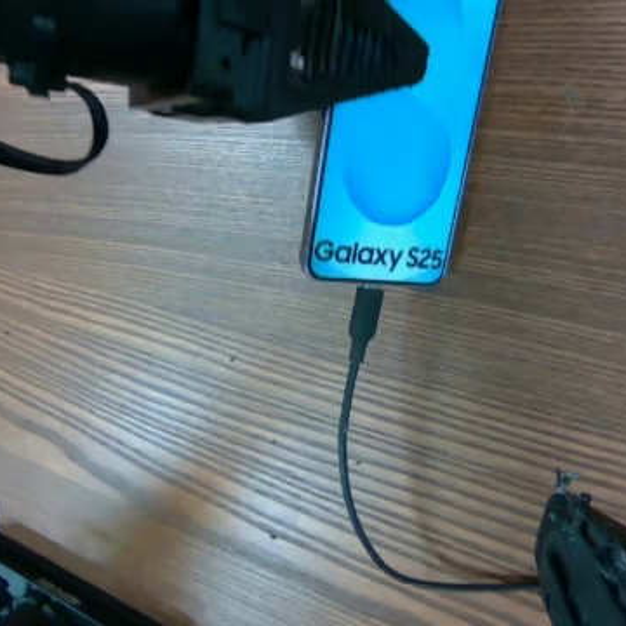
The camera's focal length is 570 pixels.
**Question:** Left or right: where is the phone relative to the jaws?
**Answer:** right

**Question:** Moving forward 10 centimetres along where it's aimed, does the hand stay short of the phone? Return a boolean.
**Answer:** True

**Question:** To aim the TCP right at the phone, is that up or down in the image?
**Answer:** up

